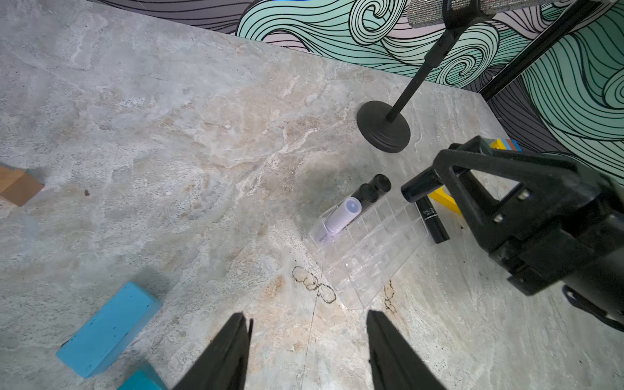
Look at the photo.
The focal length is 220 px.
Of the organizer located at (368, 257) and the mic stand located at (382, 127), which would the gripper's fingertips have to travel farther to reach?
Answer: the mic stand
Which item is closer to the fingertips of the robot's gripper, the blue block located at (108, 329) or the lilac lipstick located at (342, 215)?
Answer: the lilac lipstick
